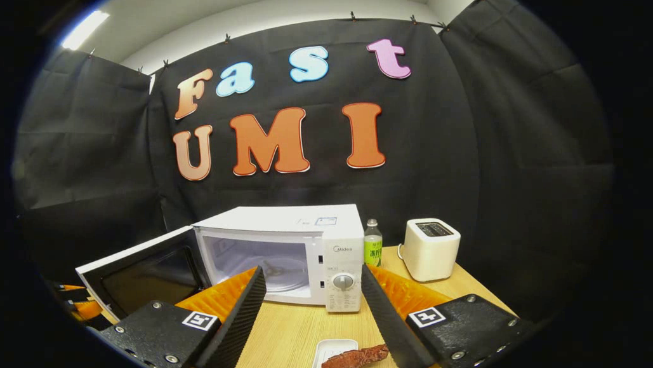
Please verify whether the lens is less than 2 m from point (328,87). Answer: yes
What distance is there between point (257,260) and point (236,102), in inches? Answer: 31.5 in
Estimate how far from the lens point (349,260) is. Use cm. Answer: 36.8 cm
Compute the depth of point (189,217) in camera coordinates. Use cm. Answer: 88.5 cm
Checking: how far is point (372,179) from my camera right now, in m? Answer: 0.836 m
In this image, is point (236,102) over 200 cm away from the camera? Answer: no
